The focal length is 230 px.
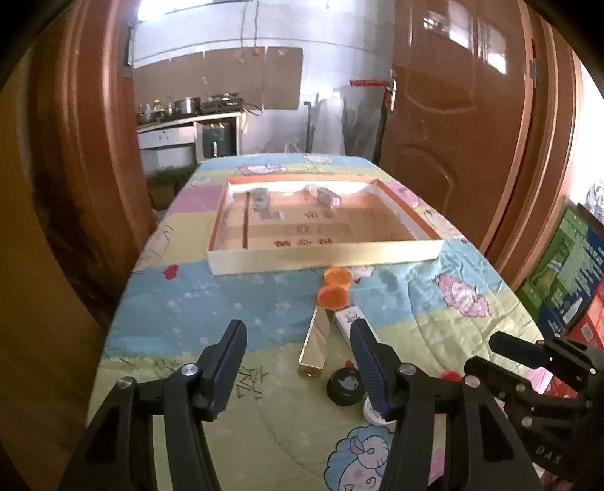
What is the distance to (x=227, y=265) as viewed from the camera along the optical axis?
23.7cm

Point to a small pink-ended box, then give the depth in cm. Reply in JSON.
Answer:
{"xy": [327, 196], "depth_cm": 36.8}

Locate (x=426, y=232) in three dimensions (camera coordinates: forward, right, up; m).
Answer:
(0.305, 0.189, 0.047)

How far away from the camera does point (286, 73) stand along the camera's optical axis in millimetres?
1568

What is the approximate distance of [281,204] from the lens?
1.202 feet

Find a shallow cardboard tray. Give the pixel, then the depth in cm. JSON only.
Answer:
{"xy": [325, 257], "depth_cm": 25.3}

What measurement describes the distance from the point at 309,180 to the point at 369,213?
0.13m

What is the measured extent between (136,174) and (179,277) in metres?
0.17

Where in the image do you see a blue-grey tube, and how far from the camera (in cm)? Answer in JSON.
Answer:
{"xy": [261, 198], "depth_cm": 36.0}

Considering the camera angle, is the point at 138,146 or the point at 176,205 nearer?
the point at 138,146

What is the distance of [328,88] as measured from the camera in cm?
172.5

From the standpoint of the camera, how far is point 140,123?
124.9 centimetres

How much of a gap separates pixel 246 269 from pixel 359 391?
0.542 ft

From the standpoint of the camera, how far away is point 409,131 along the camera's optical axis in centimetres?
83.8

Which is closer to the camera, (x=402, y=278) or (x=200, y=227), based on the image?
(x=402, y=278)

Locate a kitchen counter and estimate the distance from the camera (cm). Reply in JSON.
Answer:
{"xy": [189, 125], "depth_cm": 133.4}

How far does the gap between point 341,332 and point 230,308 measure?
4.13 inches

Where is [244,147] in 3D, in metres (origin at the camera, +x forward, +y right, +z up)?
(1.916, -0.508, 1.078)

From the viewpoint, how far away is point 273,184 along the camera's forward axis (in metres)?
0.41

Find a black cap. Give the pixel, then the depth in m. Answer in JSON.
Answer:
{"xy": [344, 385], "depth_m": 0.150}

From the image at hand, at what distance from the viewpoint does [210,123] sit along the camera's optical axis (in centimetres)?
146.3

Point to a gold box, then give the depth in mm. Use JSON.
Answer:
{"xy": [315, 346], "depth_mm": 178}
